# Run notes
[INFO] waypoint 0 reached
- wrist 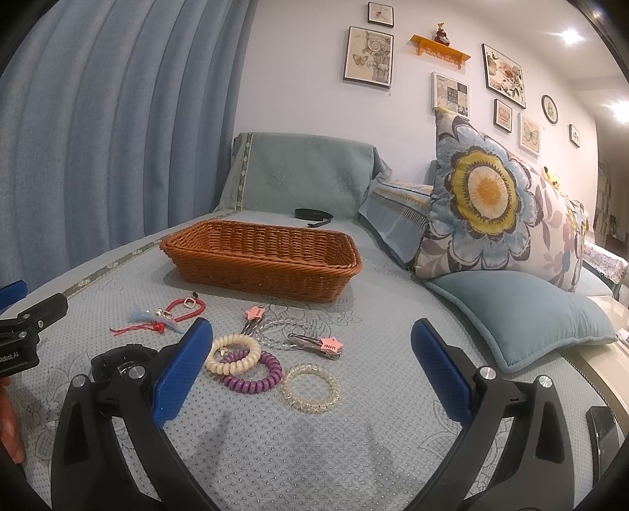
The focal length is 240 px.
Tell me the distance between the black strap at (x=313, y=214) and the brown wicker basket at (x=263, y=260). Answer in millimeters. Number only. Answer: 863
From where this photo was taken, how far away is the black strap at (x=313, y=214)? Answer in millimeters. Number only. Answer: 1134
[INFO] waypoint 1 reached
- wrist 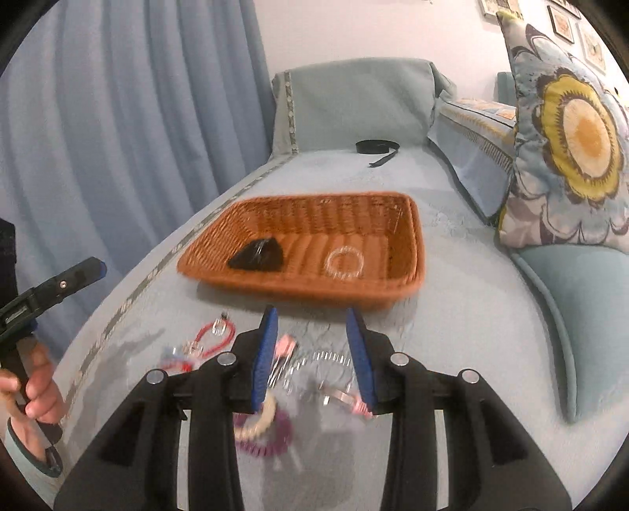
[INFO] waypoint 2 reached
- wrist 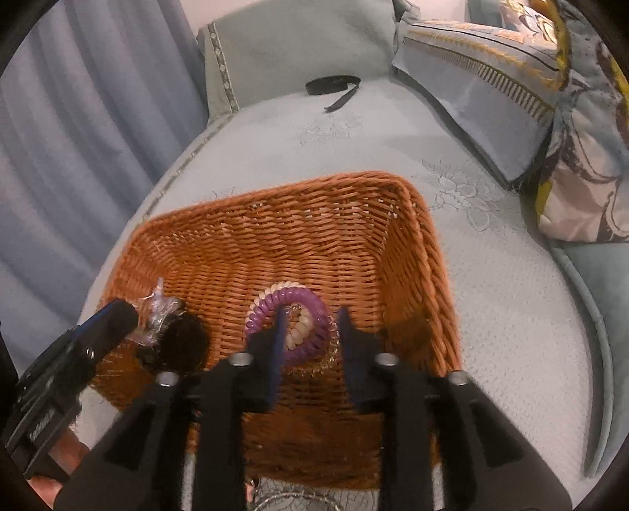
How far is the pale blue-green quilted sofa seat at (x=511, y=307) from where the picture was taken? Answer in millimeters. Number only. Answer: 150
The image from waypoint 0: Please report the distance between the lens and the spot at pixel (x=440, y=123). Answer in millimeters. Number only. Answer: 421
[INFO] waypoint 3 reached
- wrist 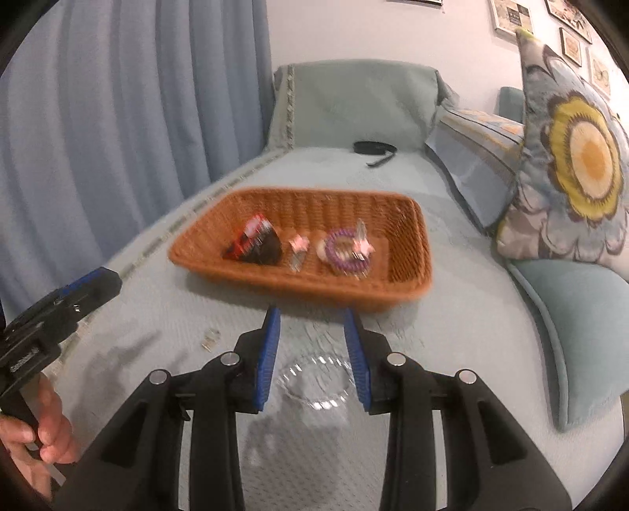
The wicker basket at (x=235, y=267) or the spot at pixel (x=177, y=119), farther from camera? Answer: spot at pixel (x=177, y=119)
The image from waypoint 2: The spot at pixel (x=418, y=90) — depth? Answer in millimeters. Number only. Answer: 511
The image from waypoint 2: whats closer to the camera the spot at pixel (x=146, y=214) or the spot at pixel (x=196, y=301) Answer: spot at pixel (x=196, y=301)
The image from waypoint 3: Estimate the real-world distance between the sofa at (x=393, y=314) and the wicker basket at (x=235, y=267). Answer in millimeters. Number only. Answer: 168
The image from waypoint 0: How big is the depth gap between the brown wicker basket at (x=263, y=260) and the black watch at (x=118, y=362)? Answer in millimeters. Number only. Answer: 152
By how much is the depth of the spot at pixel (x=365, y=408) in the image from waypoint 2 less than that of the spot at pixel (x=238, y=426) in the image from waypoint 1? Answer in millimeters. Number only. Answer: 97
